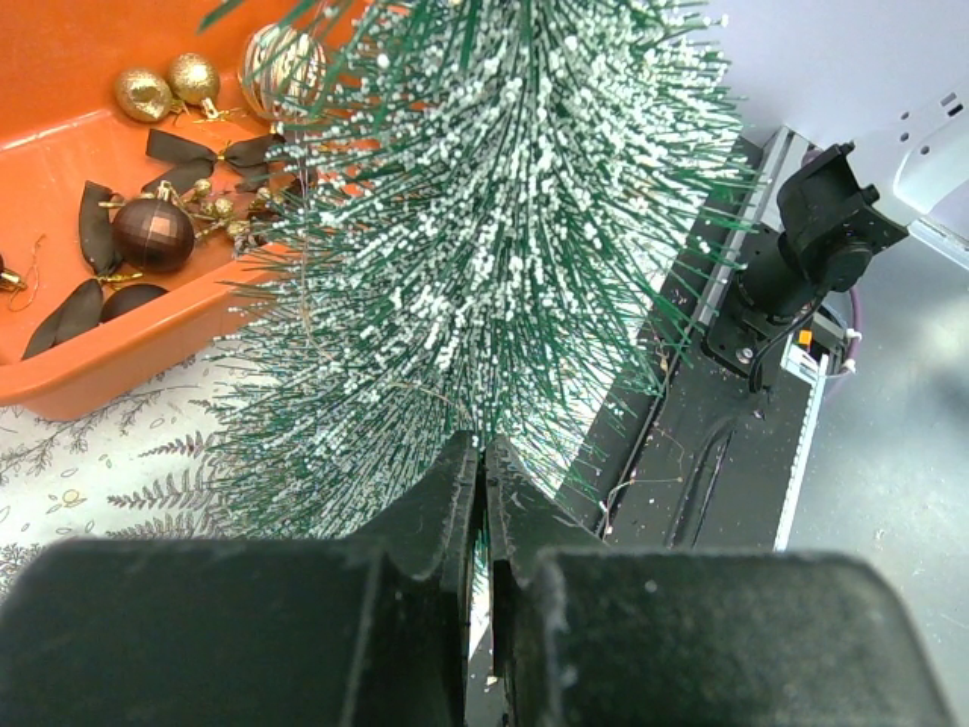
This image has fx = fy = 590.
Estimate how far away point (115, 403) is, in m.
0.36
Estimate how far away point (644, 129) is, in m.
0.12
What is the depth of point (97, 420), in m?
0.35
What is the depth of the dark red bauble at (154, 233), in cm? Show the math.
Actual size ≈ 4.6 cm
Opposite edges: (154, 199), (154, 271)
Apparent size = 271 - 199 = 72 px
Distance = focal length × actual size / apparent size = 590 × 4.6 / 72 = 37.7 cm
